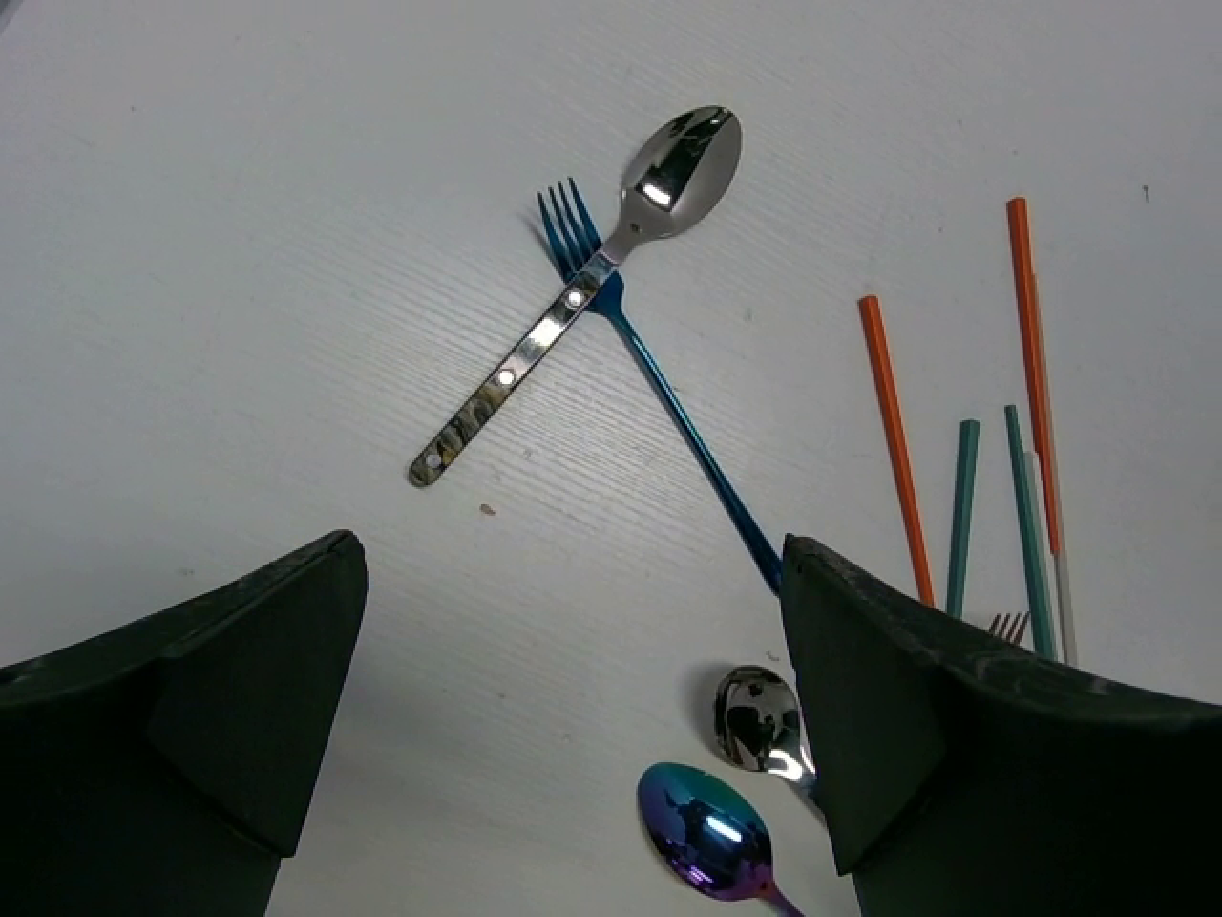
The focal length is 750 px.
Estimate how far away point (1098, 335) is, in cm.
40.6
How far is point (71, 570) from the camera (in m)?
0.286
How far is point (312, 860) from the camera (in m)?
0.302
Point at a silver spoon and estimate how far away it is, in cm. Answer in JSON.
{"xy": [676, 180], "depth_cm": 33.0}
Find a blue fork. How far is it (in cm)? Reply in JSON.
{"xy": [569, 253], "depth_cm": 33.4}
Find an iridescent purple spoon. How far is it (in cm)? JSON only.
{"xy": [707, 831], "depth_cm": 32.6}
